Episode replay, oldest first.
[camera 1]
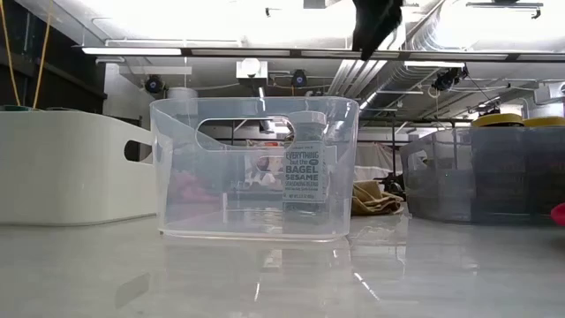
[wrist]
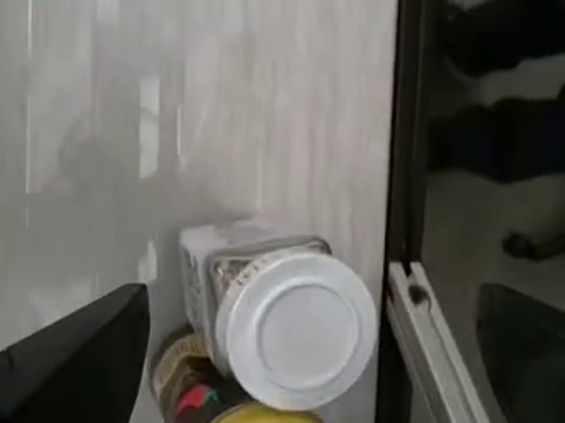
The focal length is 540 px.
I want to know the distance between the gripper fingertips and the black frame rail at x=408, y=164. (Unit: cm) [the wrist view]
About 19.6 cm straight-line.

